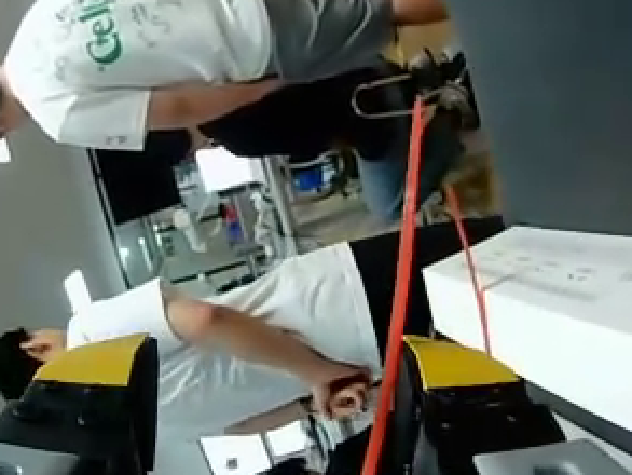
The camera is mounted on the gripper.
camera to the point at (154, 63) distance pls
(in mm)
about 863 millimetres
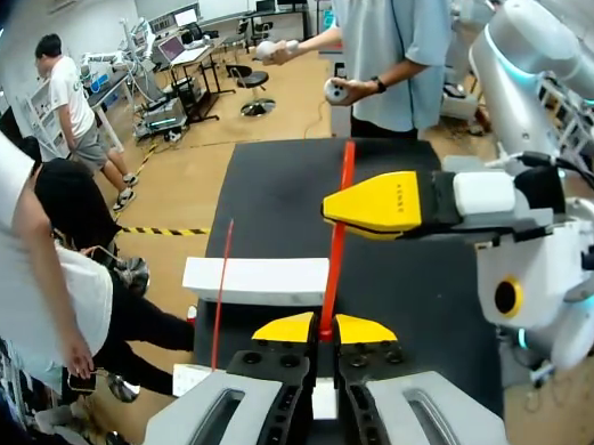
camera to the point at (230, 284) distance pls
(in mm)
about 413 millimetres
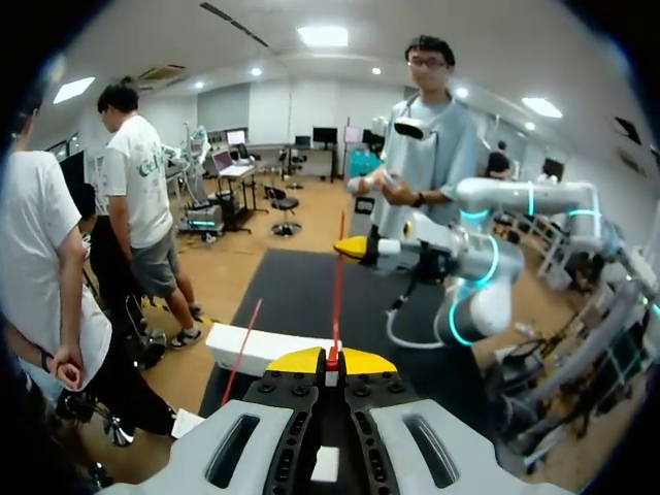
camera to the point at (257, 164) distance pls
(in mm)
about 2376 millimetres
